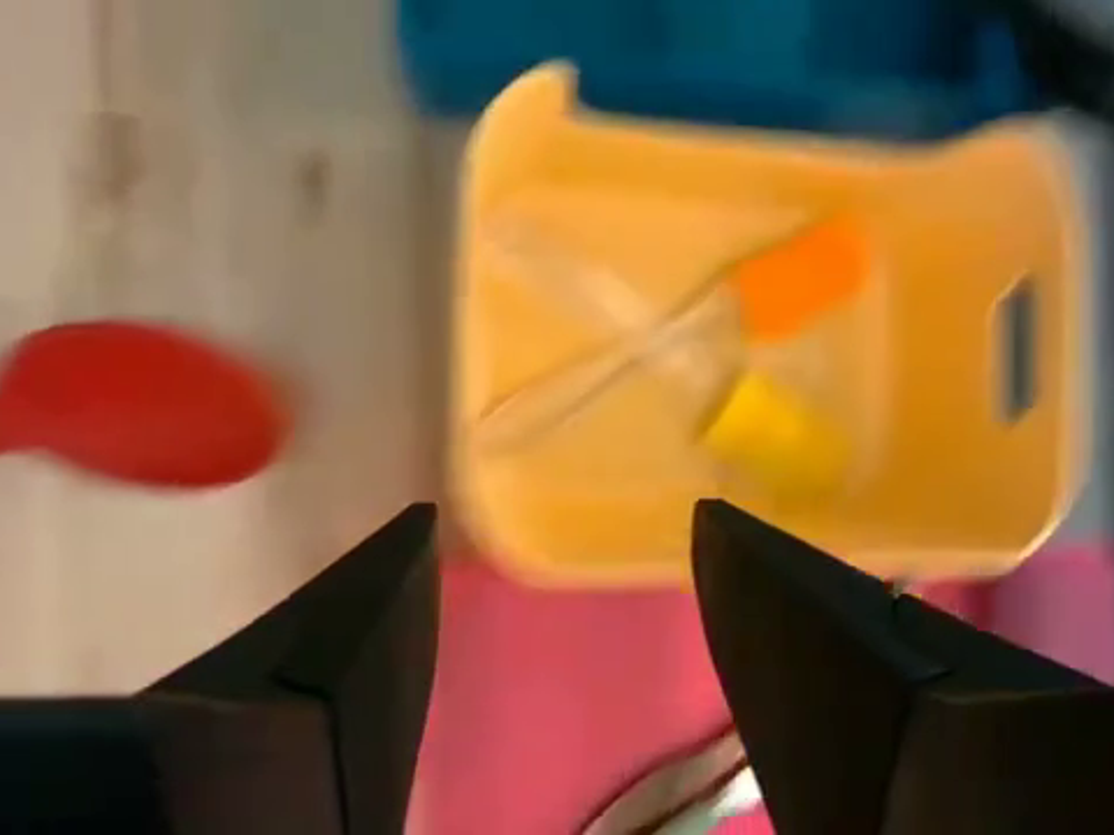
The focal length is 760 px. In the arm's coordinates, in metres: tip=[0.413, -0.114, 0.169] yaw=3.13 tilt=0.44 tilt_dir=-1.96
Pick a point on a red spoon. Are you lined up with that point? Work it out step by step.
Red spoon: pixel (124, 397)
Going straight down, the gripper lands at: (485, 494)
Error right in the picture ≈ -0.105 m
Error up in the picture ≈ 0.027 m
Picture right, in the arm's axes = (cos(yaw), sin(yaw)) = (cos(3.13), sin(3.13)) = (-1.000, 0.012)
Picture up, in the arm's axes = (-sin(yaw), cos(yaw)) = (-0.012, -1.000)
Move = error right × picture right + error up × picture up = -0.105 × (-1.000, 0.012) + 0.027 × (-0.012, -1.000) = (0.105, -0.028) m
New position = tip + move = (0.413, -0.114) + (0.105, -0.028) = (0.518, -0.142) m
Length of the move = √(0.105² + (-0.028)²) = 0.109 m
Lined up (within 0.02 m)? 0.109 ≥ 0.02, so no
